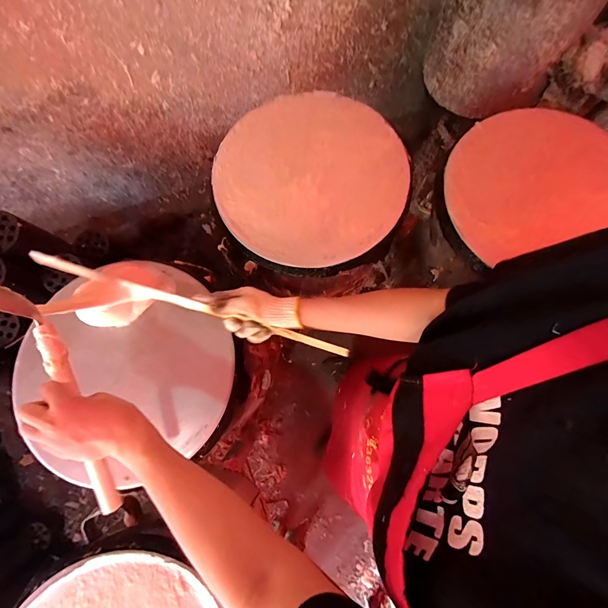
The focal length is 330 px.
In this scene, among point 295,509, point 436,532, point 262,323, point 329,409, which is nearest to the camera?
point 436,532

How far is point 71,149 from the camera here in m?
1.048

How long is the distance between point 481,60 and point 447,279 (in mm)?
607

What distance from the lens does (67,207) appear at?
129.3 centimetres

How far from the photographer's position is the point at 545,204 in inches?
24.65

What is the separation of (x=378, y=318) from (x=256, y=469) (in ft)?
3.569

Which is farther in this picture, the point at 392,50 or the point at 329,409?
the point at 329,409

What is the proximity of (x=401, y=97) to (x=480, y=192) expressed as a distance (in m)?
0.914

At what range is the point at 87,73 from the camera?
0.859 meters

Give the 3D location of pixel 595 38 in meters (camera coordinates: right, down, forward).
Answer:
(0.723, -0.659, 0.831)

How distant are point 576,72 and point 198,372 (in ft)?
3.852

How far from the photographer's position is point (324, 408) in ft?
4.735

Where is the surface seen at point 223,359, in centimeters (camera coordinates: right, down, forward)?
(-13.7, 9.3, 56.6)

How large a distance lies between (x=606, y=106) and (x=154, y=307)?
1.234 meters

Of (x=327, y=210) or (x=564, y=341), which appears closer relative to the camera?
(x=564, y=341)

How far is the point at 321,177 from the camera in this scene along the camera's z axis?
2.118ft

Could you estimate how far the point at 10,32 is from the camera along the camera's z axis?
718 mm

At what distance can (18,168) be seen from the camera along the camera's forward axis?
1059 mm

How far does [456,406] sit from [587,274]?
14.2 cm

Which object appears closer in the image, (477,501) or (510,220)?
(477,501)

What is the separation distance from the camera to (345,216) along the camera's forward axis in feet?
2.062

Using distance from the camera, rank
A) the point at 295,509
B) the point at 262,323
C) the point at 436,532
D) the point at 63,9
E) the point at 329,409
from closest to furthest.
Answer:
the point at 436,532, the point at 262,323, the point at 63,9, the point at 295,509, the point at 329,409

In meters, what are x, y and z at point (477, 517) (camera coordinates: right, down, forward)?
(0.117, 0.145, 0.226)
